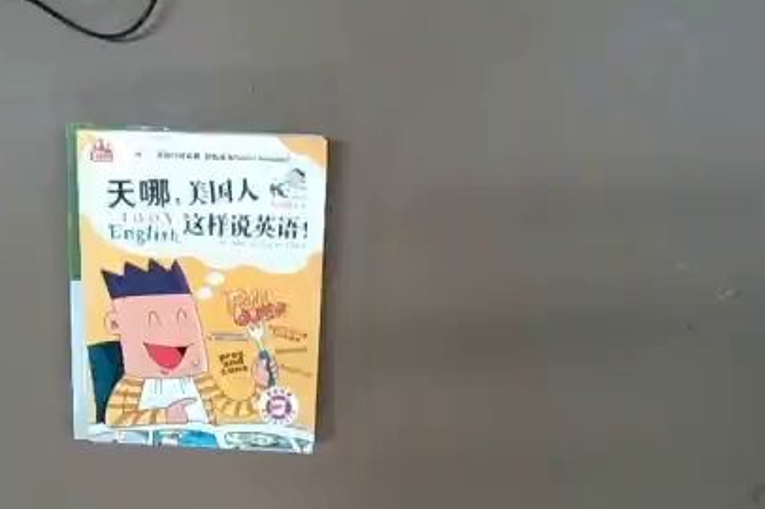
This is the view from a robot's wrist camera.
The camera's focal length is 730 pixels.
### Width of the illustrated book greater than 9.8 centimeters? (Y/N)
Y

